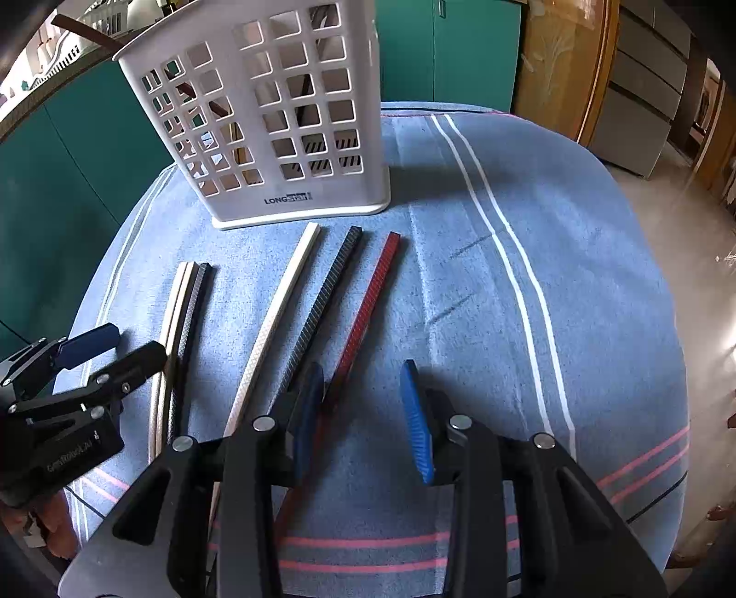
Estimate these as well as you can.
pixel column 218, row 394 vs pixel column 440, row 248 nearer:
pixel column 218, row 394
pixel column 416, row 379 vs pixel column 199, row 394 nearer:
pixel column 416, row 379
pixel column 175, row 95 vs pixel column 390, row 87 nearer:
pixel column 175, row 95
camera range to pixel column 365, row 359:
0.132 metres
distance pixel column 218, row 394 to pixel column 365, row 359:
0.079 metres
